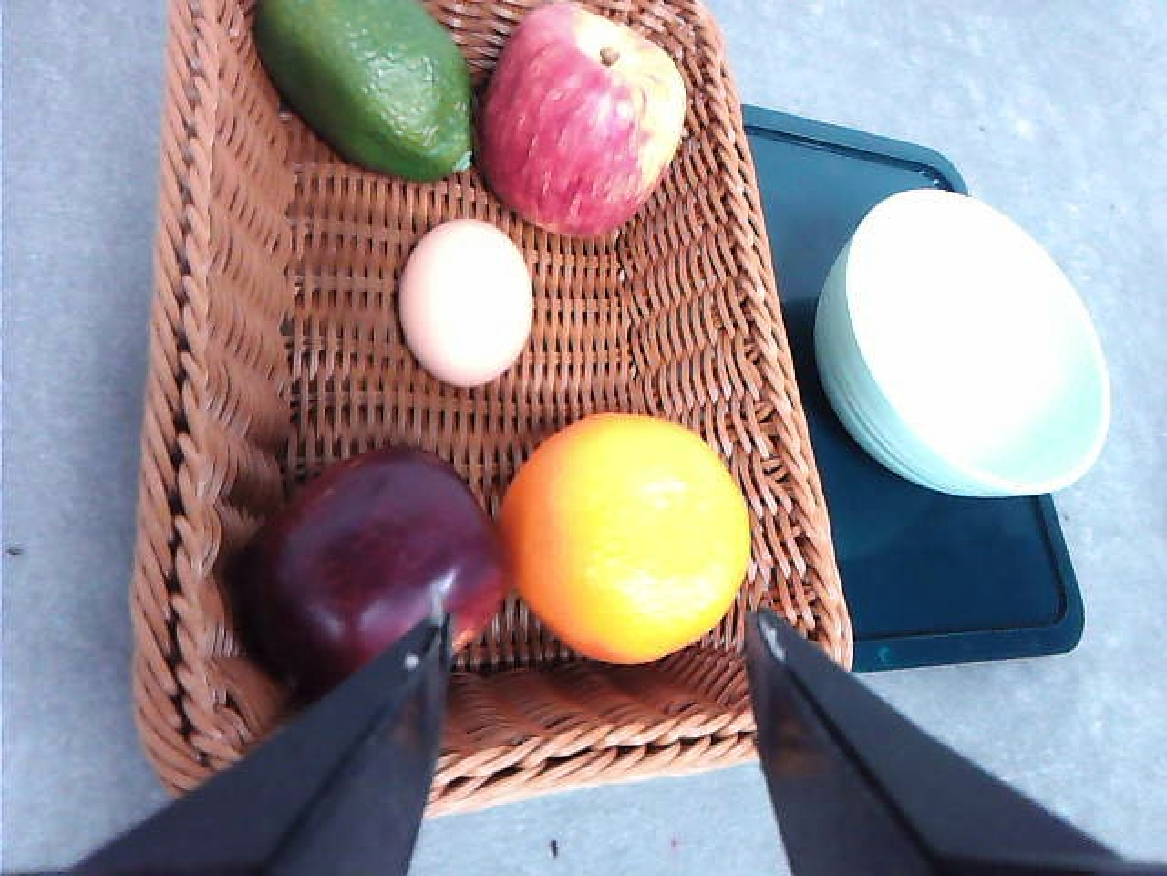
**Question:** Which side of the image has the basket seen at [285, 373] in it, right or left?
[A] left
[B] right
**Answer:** [A] left

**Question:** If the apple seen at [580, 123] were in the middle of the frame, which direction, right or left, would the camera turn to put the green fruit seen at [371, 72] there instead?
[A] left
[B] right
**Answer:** [A] left

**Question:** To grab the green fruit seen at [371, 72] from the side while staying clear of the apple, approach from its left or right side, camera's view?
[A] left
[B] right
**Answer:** [A] left

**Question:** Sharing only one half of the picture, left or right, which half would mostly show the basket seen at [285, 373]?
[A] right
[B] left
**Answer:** [B] left

